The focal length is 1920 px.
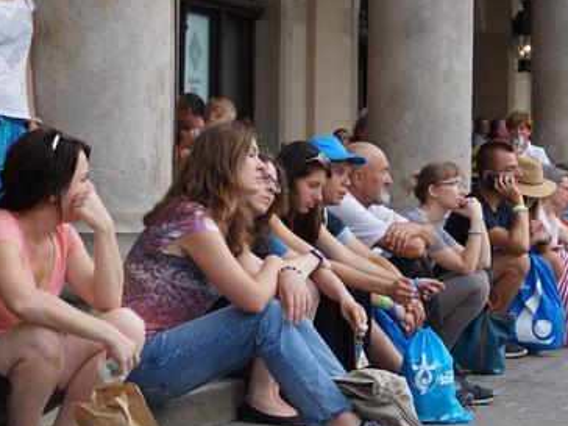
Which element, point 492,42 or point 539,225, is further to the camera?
point 492,42

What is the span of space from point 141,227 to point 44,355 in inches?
89.3

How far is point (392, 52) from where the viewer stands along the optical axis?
38.7 feet

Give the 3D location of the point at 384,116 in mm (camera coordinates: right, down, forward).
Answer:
(623, -599, 11866)

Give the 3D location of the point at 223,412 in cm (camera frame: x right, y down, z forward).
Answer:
(-24, 81, 777)

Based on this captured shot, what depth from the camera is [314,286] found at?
301 inches

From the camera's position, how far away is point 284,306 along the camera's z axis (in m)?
6.80

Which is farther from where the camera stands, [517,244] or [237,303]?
[517,244]

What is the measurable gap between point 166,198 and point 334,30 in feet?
50.8

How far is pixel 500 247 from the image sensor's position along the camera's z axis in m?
10.5

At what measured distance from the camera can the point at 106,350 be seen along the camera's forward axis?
5911 mm

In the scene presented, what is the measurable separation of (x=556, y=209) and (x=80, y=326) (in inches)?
263

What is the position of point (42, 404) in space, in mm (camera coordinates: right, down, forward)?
(-737, 587, 5894)

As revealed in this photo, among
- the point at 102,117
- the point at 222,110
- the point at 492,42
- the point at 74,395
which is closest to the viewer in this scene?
the point at 74,395

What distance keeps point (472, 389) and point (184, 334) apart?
7.13 ft

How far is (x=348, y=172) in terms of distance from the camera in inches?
358

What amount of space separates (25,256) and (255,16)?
50.0 ft

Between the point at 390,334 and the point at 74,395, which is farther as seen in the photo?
the point at 390,334

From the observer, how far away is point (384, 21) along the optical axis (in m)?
11.8

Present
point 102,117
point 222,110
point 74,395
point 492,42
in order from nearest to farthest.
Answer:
point 74,395
point 102,117
point 222,110
point 492,42

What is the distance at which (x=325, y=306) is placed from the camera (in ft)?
26.0

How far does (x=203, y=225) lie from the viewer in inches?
268

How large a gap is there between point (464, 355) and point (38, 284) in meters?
3.95
